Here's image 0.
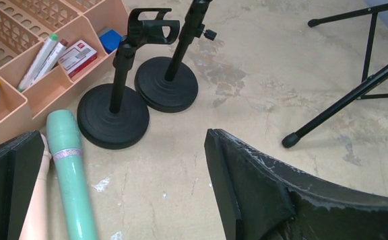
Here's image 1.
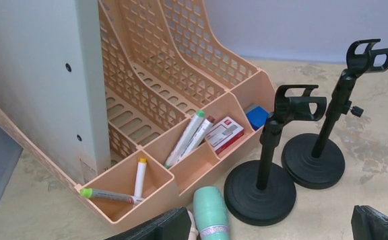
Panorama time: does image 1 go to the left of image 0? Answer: yes
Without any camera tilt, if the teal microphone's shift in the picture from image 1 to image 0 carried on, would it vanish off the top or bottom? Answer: top
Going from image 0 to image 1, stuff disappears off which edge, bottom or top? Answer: bottom
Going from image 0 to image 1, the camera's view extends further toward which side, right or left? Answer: left
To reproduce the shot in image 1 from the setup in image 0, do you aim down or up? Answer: up
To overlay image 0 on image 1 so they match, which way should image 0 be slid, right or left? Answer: right
